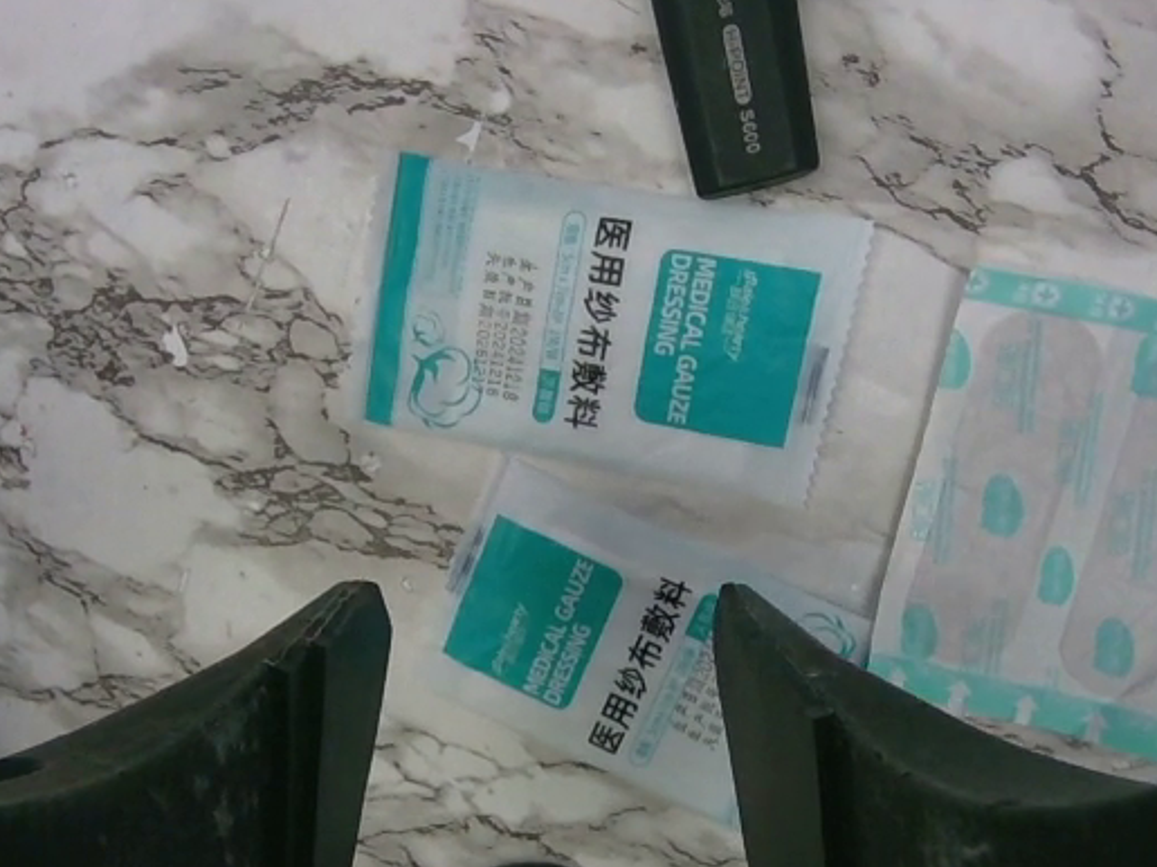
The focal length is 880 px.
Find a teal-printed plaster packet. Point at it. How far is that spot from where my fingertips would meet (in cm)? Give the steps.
Where the fingertips would meet: at (545, 605), depth ≈ 14.9 cm
Teal-printed plaster packet: at (1104, 432), depth ≈ 17.1 cm
Forward = object depth - fingertip depth = 17.1 - 14.9 = 2.2 cm
Right of the fingertips ≈ 10.8 cm
Down from the fingertips ≈ -3.1 cm
Total distance = sqrt(forward^2 + right^2 + down^2) = sqrt(2.2^2 + 10.8^2 + (-3.1)^2) = 11.4 cm
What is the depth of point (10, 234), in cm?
21.1
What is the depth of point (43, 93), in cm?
20.3
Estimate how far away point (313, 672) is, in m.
0.109
